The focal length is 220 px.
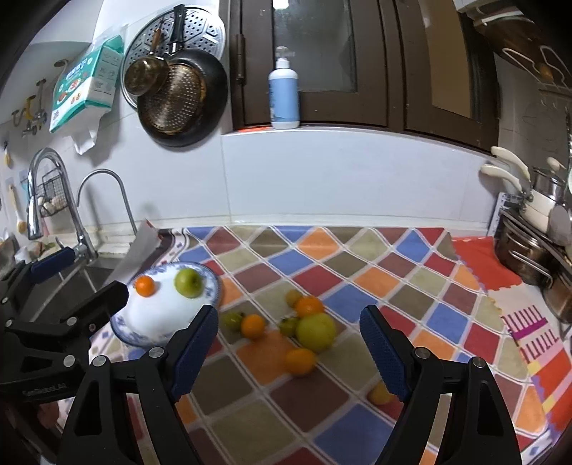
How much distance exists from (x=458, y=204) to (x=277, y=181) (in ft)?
1.52

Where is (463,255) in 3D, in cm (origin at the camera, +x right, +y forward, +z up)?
(42.6, 41.3, -2.4)

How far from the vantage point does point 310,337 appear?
243mm

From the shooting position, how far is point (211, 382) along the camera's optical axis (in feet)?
0.72

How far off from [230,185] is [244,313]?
29.3cm

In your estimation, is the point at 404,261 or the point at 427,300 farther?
the point at 404,261

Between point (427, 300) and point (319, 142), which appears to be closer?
point (427, 300)

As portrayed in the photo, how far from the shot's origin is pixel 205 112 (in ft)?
1.15

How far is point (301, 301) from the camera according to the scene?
0.989 feet

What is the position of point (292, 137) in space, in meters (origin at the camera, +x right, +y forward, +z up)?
(0.007, 0.407, 0.218)

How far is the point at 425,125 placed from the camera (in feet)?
1.35

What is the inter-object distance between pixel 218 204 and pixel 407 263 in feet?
1.44

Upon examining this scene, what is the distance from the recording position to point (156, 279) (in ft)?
1.27

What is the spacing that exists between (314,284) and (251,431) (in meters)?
0.26

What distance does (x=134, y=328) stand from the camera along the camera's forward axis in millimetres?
274

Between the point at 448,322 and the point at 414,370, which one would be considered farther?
the point at 448,322

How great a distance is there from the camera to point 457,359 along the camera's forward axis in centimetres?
21.1
